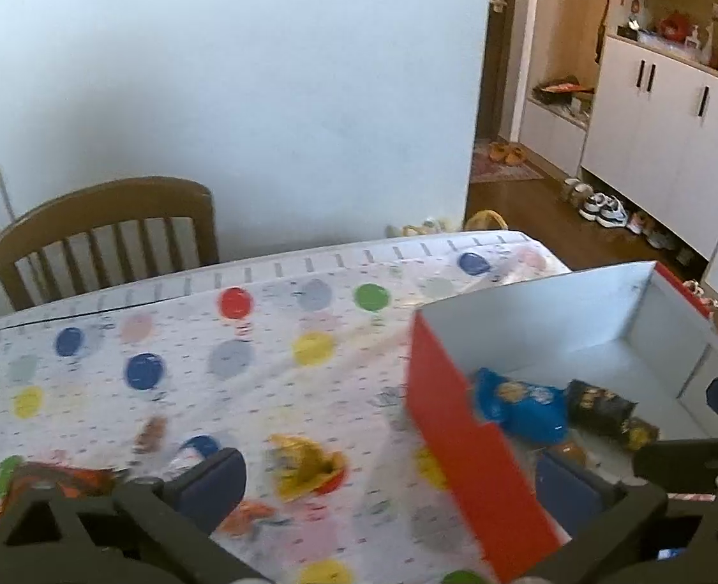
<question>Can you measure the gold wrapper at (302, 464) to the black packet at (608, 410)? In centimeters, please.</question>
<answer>Approximately 25.6 centimeters.</answer>
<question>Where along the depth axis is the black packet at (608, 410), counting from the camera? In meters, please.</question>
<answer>Approximately 0.354 meters.</answer>
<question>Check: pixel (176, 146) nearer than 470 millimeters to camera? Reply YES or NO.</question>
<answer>NO.</answer>
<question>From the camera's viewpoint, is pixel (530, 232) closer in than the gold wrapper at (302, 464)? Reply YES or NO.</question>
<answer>NO.</answer>
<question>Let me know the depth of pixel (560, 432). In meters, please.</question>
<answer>Approximately 0.340 meters.</answer>
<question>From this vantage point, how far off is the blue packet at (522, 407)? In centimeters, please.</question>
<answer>Approximately 35.5 centimeters.</answer>
